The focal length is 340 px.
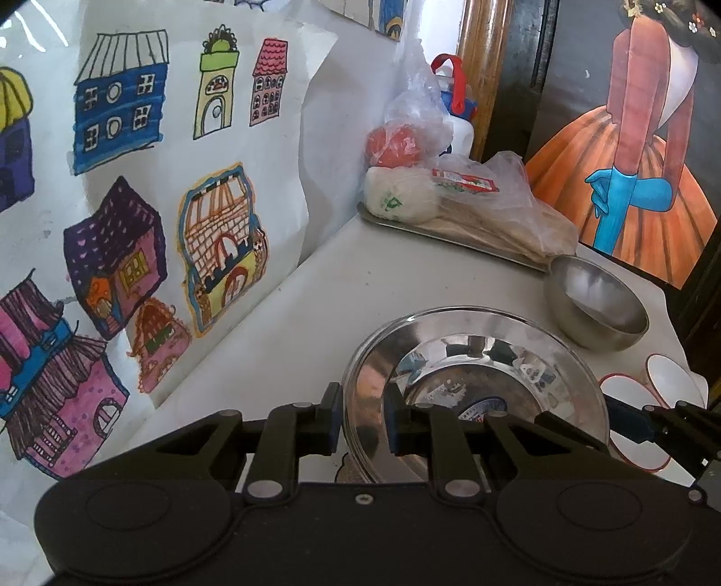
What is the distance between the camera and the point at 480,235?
1.277 ft

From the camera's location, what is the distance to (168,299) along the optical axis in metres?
0.173

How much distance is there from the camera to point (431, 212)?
387 mm

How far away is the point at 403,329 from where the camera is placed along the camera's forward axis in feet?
0.633

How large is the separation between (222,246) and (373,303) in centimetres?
14.0

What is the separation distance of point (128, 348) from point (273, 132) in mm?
179

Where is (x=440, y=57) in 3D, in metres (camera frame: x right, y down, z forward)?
(0.118, -0.389, 0.402)

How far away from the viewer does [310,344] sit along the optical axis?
250mm

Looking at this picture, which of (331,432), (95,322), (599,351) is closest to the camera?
(331,432)

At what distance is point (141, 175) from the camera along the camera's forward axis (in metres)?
0.129

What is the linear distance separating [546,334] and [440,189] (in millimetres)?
235

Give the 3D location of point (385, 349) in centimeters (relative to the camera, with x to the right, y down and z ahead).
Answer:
(1.2, 2.1, 18.3)

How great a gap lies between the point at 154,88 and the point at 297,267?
0.225m

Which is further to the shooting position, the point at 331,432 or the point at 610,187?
the point at 610,187

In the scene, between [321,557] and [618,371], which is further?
[618,371]

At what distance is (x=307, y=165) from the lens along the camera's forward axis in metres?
0.288

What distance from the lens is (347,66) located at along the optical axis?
274 mm

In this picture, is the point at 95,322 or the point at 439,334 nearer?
the point at 95,322

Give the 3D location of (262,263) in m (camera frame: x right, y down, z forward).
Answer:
(-0.078, -0.036, 0.251)

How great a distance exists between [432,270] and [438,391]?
18.6 centimetres

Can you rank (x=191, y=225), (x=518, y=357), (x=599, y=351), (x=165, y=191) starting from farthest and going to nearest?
(x=599, y=351) > (x=518, y=357) > (x=191, y=225) > (x=165, y=191)

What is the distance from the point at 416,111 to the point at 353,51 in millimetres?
138

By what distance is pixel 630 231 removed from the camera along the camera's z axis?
65.3 centimetres
